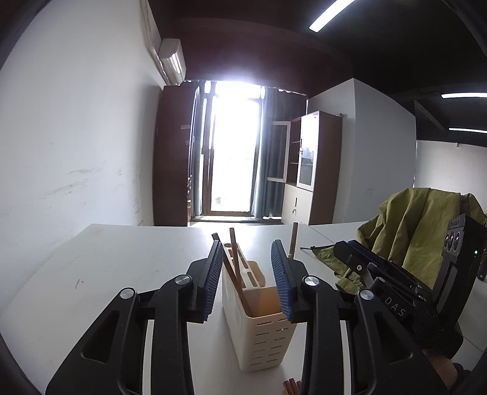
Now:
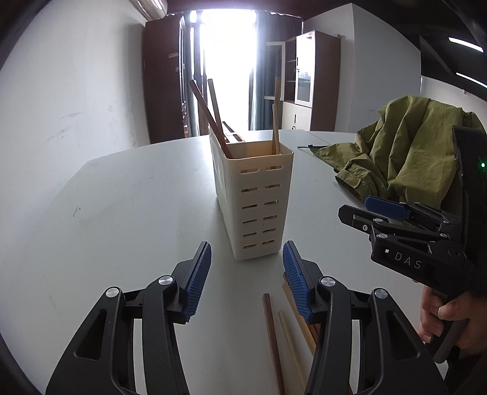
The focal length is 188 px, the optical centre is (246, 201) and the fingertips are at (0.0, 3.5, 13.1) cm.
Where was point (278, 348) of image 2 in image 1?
out of view
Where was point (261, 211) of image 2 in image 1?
[269, 344]
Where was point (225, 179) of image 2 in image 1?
[241, 322]
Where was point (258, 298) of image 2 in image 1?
out of view
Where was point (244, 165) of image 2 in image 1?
[260, 321]
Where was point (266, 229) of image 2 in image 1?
[271, 353]
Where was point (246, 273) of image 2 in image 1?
[249, 381]
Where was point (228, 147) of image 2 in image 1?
[242, 293]
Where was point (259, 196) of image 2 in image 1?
[269, 336]
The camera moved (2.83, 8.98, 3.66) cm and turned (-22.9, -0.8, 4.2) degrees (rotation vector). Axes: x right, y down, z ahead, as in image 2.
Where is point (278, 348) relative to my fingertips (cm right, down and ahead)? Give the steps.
In image 1: out of view, so can't triangulate
Depth ≈ 16.5 cm
Right of the camera ≈ 3.7 cm
Down from the camera ≈ 17.1 cm
Offset = (right, down, depth) - fingertips = (3.7, 17.1, 16.5) - (0.0, 3.5, 13.1) = (3.7, 13.6, 3.4) cm
If I closed now, would that point be between the fingertips? no
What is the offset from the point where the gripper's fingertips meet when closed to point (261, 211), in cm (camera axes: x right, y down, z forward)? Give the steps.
In image 1: (269, 344)
Lens distortion: too large to triangulate
Depth ≈ 22.7 cm
Right of the camera = (x - centre x) * depth / focal length = (261 - 246) * 22.7 / 188 = 1.8 cm
Down from the camera = (y - centre y) * depth / focal length = (211 - 201) * 22.7 / 188 = 1.2 cm
Offset = (right, down, depth) - fingertips = (1.8, 1.2, 22.7) - (0.0, 3.5, 13.1) = (1.8, -2.3, 9.6) cm
If I closed now, would that point be between the fingertips? no
